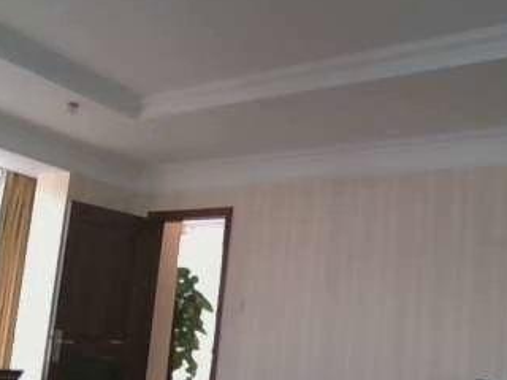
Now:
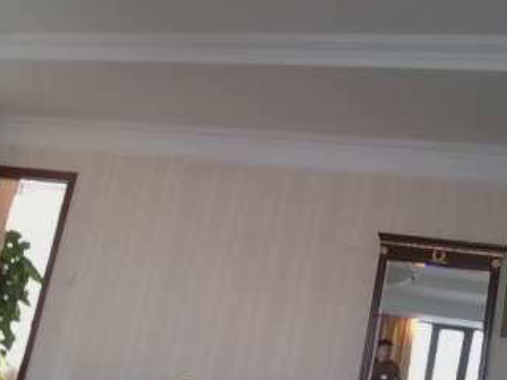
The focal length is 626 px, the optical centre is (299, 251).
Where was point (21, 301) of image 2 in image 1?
[198, 331]
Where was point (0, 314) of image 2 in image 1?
[182, 345]
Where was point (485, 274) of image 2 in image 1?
out of view
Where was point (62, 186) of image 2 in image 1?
[221, 221]
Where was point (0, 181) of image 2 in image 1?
[167, 224]
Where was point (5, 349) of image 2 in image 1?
[191, 376]
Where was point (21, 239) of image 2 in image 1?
[191, 275]
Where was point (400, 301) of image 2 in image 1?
out of view
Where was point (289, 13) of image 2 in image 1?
[412, 23]
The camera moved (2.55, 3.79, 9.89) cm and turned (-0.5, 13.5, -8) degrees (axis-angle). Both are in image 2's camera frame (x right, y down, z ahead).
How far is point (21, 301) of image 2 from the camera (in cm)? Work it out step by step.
Match in image 1: (198, 331)
Lens distortion: small
Corrected for the turn = (198, 331) rotated by (0.5, -13.5, 8) degrees = (27, 304)
Disparity in x = 27 − 21 = 6 px, too small to triangulate
Estimated depth ≈ 486.7 cm
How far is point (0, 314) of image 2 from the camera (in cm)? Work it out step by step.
Match in image 1: (182, 345)
Lens distortion: small
Corrected for the turn = (182, 345) rotated by (0.5, -13.5, 8) degrees = (7, 317)
Disparity in x = 7 − 0 = 7 px, too small to triangulate
Estimated depth ≈ 498.6 cm
